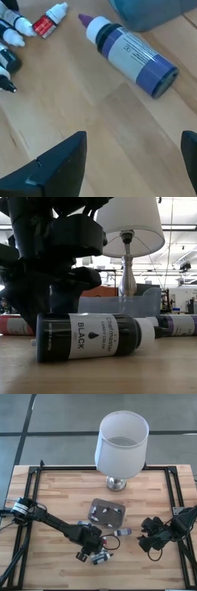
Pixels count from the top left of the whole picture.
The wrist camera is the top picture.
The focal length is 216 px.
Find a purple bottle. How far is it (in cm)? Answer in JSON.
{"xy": [129, 54], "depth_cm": 19.2}
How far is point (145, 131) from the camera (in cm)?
21.0
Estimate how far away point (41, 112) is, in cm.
24.3
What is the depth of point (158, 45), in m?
0.221
